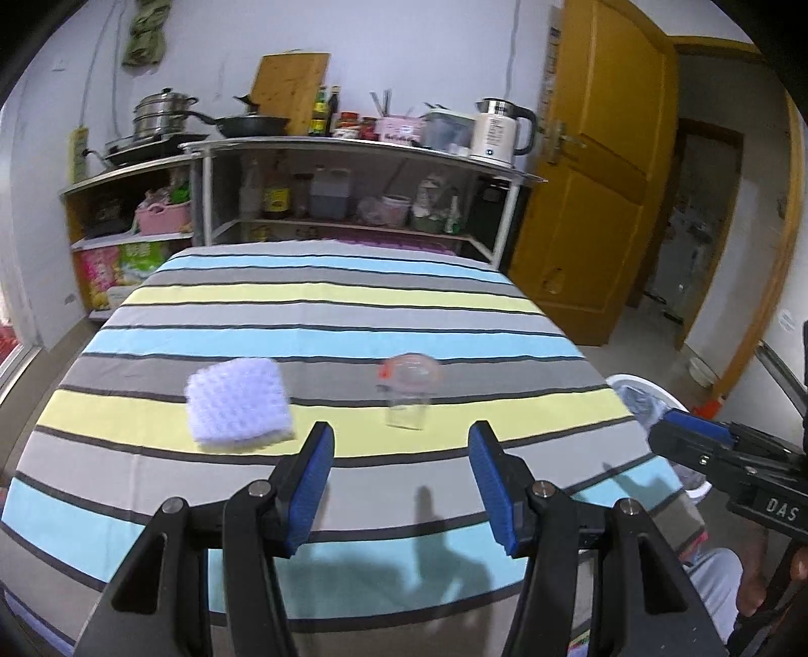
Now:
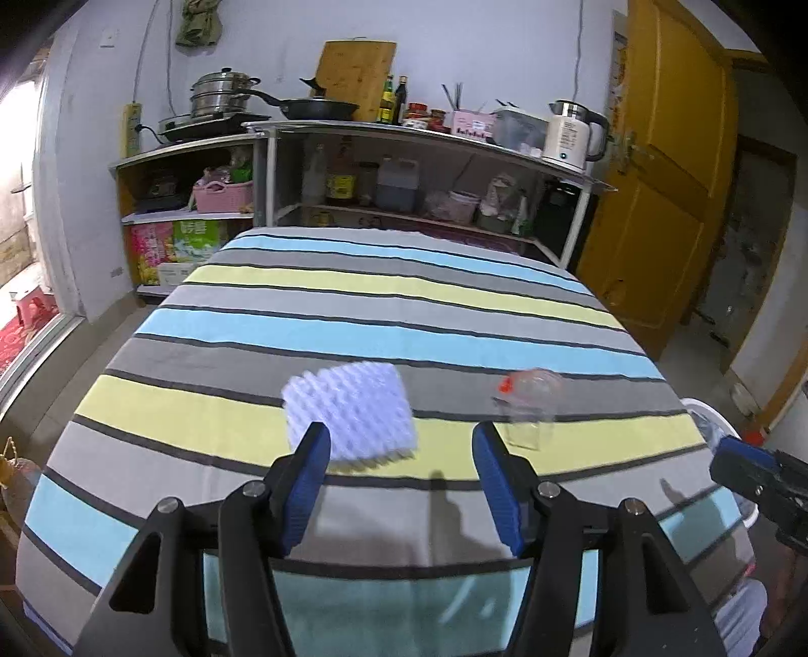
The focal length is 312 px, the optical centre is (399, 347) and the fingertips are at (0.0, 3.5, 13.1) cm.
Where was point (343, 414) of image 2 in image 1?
[224, 401]
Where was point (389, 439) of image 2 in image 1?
[264, 422]
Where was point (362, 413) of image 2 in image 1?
[240, 400]
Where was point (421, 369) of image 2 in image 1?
[313, 364]
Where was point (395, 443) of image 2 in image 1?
[270, 425]
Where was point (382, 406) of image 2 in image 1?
[257, 393]
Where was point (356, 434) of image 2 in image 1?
[235, 418]
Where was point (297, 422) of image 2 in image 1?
[192, 411]
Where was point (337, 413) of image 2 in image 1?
[219, 400]
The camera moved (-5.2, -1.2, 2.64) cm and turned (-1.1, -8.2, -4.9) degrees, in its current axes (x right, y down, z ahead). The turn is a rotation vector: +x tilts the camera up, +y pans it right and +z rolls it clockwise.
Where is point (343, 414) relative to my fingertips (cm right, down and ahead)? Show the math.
In image 1: (224, 401)
Lens distortion: too large to triangulate
Depth by eye: about 14.1 cm
Right of the camera = (x - centre x) * depth / focal length = (343 - 399) * 14.1 / 312 = -2.5 cm
Down from the camera = (y - centre y) * depth / focal length = (414 - 347) * 14.1 / 312 = 3.0 cm
From the fingertips = (right, down, depth) - fingertips = (-2.5, 3.0, 14.1) - (0.0, 3.5, 13.1) = (-2.5, -0.5, 1.0) cm
Between the fingers? maybe
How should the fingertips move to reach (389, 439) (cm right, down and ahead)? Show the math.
In image 1: (264, 422)
Lens distortion: too large to triangulate
Depth by eye: about 14.9 cm
Right of the camera: about -0.5 cm
Down from the camera: about 4.6 cm
From the fingertips = (right, down, depth) - fingertips = (-0.5, 4.6, 14.9) - (0.0, 3.5, 13.1) = (-0.5, 1.1, 1.8) cm
Between the fingers? maybe
